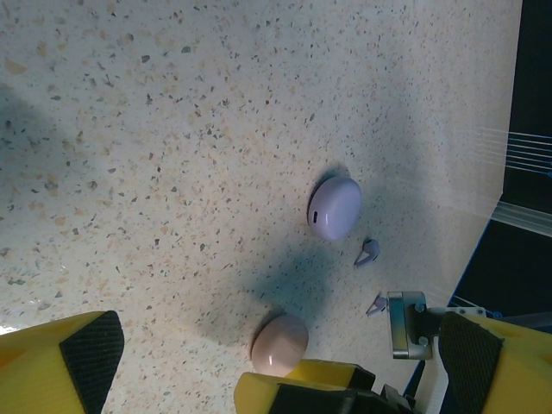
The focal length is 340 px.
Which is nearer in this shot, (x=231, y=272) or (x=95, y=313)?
(x=95, y=313)

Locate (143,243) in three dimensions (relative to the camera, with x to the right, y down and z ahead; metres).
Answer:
(-0.061, 0.017, 0.155)

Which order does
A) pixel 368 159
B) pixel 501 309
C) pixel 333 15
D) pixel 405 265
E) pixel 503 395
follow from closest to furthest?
pixel 503 395, pixel 333 15, pixel 368 159, pixel 405 265, pixel 501 309

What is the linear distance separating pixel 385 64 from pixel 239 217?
169mm

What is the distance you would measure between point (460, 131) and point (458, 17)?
155mm

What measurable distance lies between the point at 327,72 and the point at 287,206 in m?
0.089

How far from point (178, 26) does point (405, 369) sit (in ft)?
2.340

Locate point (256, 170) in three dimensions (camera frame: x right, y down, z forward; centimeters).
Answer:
(-1.1, -2.1, 19.3)

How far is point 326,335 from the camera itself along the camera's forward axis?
332mm

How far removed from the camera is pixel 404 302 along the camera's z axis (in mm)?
207

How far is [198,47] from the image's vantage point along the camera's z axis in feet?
0.475

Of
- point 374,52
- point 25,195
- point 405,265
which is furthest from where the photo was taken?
point 405,265

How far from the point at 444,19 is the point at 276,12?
21.9 cm

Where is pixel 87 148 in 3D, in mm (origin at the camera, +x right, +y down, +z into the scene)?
(-71, -22, 126)

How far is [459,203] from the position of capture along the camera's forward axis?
55.1 cm

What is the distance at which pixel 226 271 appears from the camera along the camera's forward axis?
0.201 meters

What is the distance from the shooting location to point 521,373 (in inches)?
2.48

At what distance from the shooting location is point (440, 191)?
45.4 cm

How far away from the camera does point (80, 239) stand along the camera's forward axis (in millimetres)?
134

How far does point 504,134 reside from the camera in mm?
638

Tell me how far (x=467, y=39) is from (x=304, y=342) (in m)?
0.355

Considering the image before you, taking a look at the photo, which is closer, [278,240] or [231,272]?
[231,272]

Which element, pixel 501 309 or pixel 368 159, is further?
pixel 501 309
